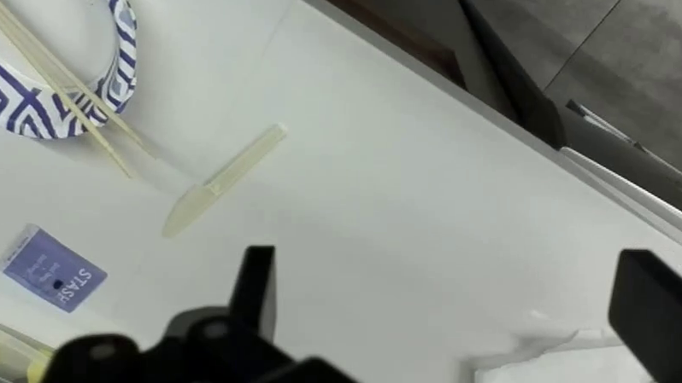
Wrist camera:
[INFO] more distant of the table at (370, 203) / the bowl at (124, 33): the table
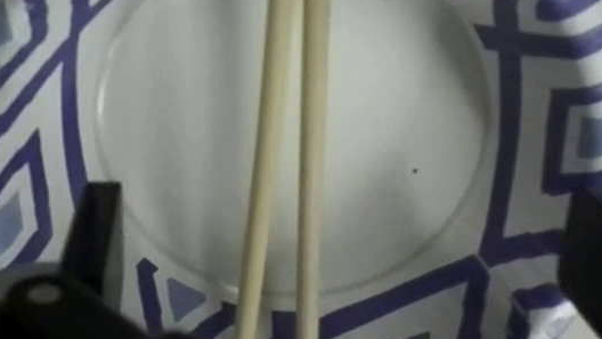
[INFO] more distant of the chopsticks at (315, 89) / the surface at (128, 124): the surface at (128, 124)
